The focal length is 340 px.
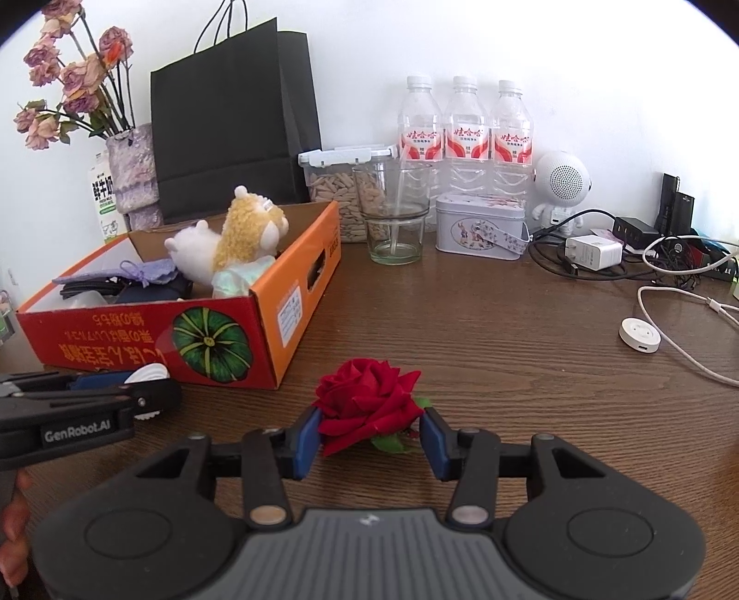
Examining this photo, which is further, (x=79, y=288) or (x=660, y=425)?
(x=79, y=288)

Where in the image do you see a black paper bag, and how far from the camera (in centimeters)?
[231, 120], 37.1 centimeters

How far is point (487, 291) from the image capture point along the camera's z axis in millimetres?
310

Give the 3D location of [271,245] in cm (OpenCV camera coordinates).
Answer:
(-8.6, -7.6, 28.1)

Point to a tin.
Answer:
(480,225)

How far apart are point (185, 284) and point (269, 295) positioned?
0.188 m

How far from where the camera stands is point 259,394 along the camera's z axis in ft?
0.707

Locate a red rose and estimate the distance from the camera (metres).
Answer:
[366, 402], 0.135 metres

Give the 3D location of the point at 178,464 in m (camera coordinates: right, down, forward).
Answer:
(-0.050, 0.034, 0.075)

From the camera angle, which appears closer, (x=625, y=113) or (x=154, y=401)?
(x=154, y=401)

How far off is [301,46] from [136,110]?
0.330 meters

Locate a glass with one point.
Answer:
(395,216)

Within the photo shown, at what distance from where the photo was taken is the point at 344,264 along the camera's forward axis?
38.2 cm

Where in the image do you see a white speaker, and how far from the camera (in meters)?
(560, 184), 0.373 meters

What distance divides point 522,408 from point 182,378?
0.757 ft

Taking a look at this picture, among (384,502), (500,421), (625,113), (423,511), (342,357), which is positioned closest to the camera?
(423,511)

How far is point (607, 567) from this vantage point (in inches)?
1.37

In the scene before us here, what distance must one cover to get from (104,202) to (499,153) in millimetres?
706

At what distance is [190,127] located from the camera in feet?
1.261

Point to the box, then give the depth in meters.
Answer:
(139,332), 0.197 meters

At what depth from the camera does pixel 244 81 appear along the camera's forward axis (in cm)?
33.6

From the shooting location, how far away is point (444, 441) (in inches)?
3.87

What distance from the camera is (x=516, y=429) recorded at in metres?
0.177
